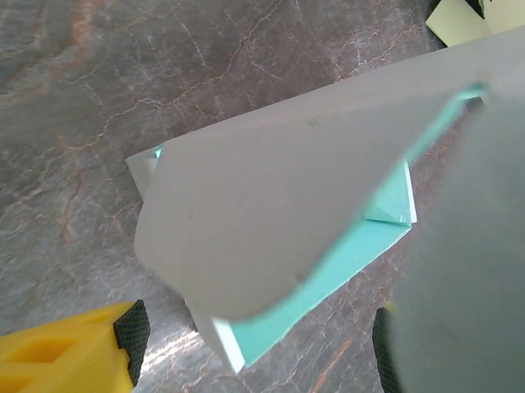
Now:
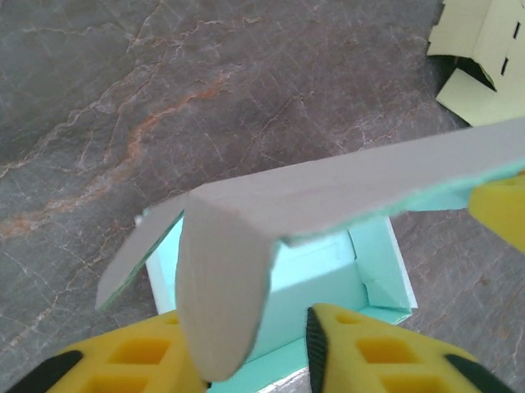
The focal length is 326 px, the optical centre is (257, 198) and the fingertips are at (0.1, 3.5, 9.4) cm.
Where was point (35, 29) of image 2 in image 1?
out of view
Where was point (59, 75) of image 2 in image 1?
out of view
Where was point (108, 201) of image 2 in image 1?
[48, 108]
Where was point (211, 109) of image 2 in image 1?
out of view
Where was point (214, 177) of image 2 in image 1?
[195, 87]
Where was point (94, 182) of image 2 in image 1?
[22, 75]
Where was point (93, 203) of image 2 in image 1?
[25, 109]
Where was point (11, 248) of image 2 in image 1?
out of view
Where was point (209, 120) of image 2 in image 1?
[187, 6]
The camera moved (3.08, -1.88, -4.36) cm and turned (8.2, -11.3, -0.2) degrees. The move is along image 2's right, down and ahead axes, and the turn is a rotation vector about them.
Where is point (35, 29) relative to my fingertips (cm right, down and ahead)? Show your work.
In image 1: out of view, so can't triangulate
Depth by eye ≈ 18.1 cm
Right of the camera ≈ -12.5 cm
Down from the camera ≈ -9.5 cm
From the fingertips = (right, down, depth) − fingertips = (-12.5, -9.5, 18.1) − (0.1, 3.5, 9.4) = (-12.6, -13.0, 8.7) cm
If I closed now, would that point be between the fingertips? no
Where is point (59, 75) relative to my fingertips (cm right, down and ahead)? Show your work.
In image 1: out of view, so can't triangulate
Depth by eye ≈ 18.5 cm
Right of the camera = (x − centre x) × depth ÷ focal length = (59 − 257) × 18.5 ÷ 326 = -11.2 cm
Down from the camera = (y − centre y) × depth ÷ focal length = (75 − 198) × 18.5 ÷ 326 = -7.0 cm
From the fingertips = (right, down, depth) − fingertips = (-11.2, -7.0, 18.5) − (0.1, 3.5, 9.4) = (-11.3, -10.5, 9.1) cm
If I closed now, would that point be between the fingertips? no
